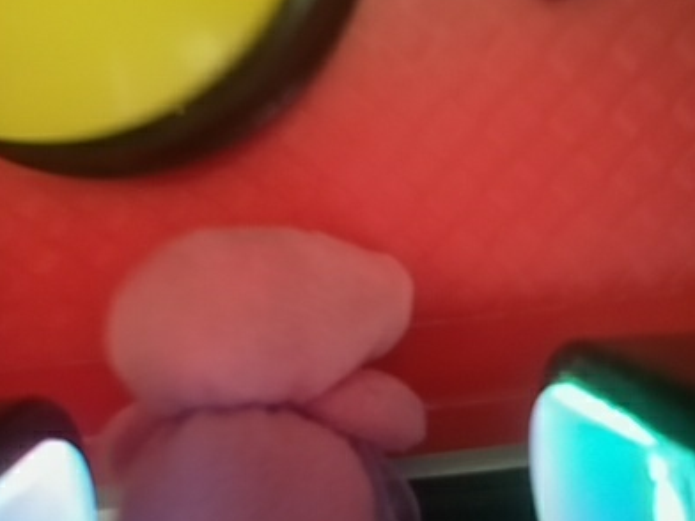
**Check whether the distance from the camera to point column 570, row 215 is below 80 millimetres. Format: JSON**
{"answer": false}

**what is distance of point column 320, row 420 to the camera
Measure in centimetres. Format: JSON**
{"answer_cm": 8.4}

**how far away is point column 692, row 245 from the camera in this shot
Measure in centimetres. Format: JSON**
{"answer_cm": 11.5}

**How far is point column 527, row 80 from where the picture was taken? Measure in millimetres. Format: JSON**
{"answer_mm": 105}

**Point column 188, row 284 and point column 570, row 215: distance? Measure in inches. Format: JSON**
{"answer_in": 2.8}

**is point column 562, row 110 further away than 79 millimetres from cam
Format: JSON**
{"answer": true}

